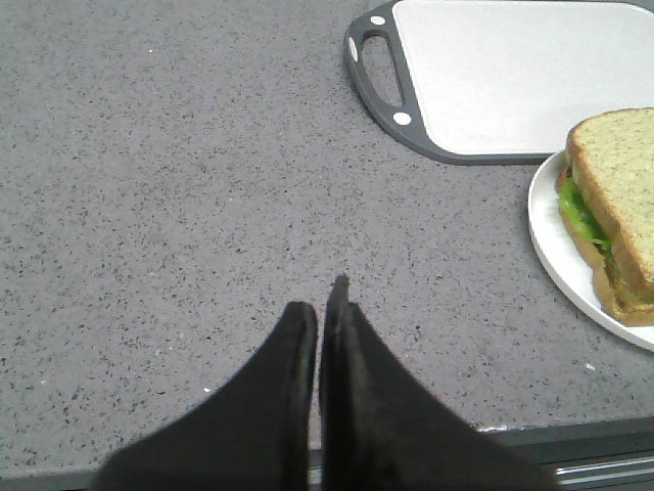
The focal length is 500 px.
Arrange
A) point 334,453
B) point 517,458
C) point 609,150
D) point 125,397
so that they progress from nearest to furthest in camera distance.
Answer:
point 517,458 → point 334,453 → point 125,397 → point 609,150

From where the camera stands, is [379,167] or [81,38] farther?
[81,38]

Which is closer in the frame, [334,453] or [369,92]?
[334,453]

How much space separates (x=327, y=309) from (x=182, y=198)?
0.267m

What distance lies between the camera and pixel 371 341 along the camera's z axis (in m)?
0.100

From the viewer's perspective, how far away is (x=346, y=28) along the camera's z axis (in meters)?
0.516

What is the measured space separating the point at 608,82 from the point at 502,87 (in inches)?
4.14

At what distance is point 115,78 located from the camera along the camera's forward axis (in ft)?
1.448

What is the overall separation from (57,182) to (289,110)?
0.188 m

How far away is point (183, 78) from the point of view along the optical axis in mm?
448

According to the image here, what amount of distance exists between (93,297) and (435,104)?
310 millimetres

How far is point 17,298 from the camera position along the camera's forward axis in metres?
0.308

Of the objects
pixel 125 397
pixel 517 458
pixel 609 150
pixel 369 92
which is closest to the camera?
pixel 517 458

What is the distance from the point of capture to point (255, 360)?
3.59 inches

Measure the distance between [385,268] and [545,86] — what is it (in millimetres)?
257

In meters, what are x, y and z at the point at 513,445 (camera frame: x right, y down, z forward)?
(0.106, 0.127, 0.288)

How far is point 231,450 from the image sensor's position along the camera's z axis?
2.34 inches

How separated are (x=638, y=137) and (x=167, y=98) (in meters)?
0.363

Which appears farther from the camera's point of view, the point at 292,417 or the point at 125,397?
the point at 125,397

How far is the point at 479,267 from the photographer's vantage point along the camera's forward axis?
0.345m

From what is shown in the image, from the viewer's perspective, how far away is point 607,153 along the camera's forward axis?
1.116ft

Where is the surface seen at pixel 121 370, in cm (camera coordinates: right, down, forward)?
(-11.7, 8.4, 28.6)

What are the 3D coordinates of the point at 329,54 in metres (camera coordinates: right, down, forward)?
(0.002, -0.162, 0.485)
